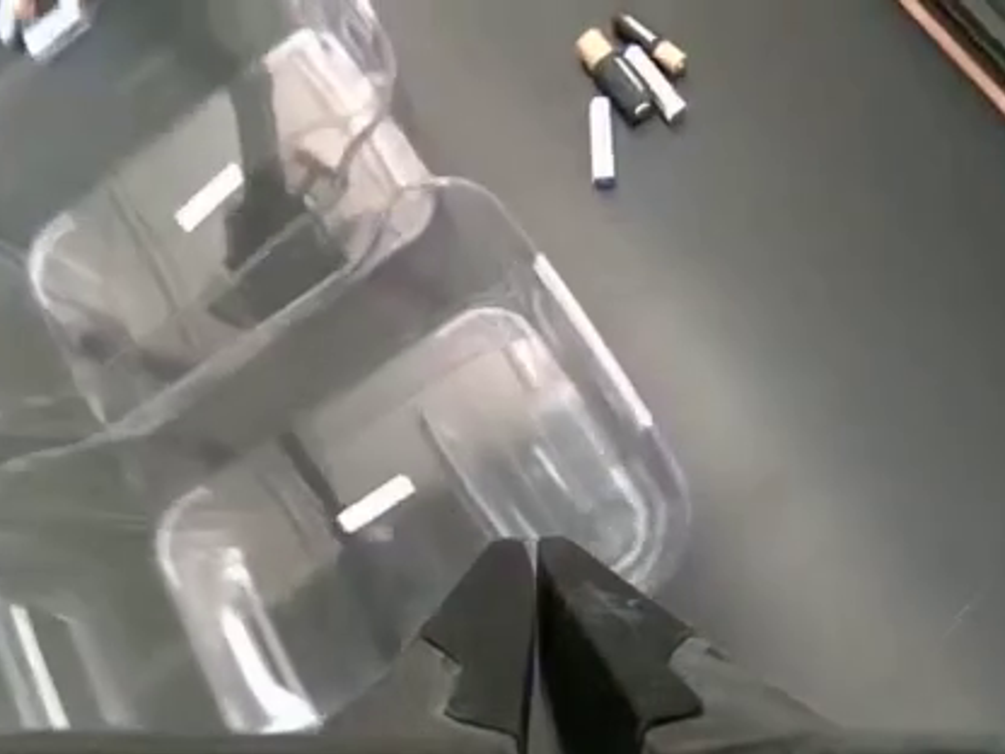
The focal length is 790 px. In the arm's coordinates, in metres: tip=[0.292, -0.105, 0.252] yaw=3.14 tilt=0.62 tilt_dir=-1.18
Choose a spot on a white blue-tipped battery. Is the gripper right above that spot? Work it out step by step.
White blue-tipped battery: at (602, 148)
Going straight down, the gripper lands at: (623, 598)
Gap right in the picture ≈ 0.001 m
Gap up in the picture ≈ 0.210 m
Picture right, in the arm's axes = (cos(yaw), sin(yaw)) = (cos(3.14), sin(3.14)) = (-1.000, 0.002)
Picture up, in the arm's axes = (-sin(yaw), cos(yaw)) = (-0.002, -1.000)
Move = gap right · picture right + gap up · picture up = 0.001 · (-1.000, 0.002) + 0.210 · (-0.002, -1.000) = (-0.001, -0.210) m
New position = tip + move = (0.292, -0.105) + (-0.001, -0.210) = (0.291, -0.315) m
Distance to move = √((-0.001)² + (-0.210)²) = 0.210 m
Lined up (within 0.02 m)? 0.210 ≥ 0.02, so no
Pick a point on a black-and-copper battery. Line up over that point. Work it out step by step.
Black-and-copper battery: at (610, 68)
Going straight down, the gripper lands at: (623, 598)
Gap right in the picture ≈ 0.007 m
Gap up in the picture ≈ 0.250 m
Picture right, in the arm's axes = (cos(yaw), sin(yaw)) = (cos(3.14), sin(3.14)) = (-1.000, 0.002)
Picture up, in the arm's axes = (-sin(yaw), cos(yaw)) = (-0.002, -1.000)
Move = gap right · picture right + gap up · picture up = 0.007 · (-1.000, 0.002) + 0.250 · (-0.002, -1.000) = (-0.007, -0.250) m
New position = tip + move = (0.292, -0.105) + (-0.007, -0.250) = (0.285, -0.355) m
Distance to move = √((-0.007)² + (-0.250)²) = 0.250 m
Lined up to begin with (within 0.02 m)? 0.250 ≥ 0.02, so no
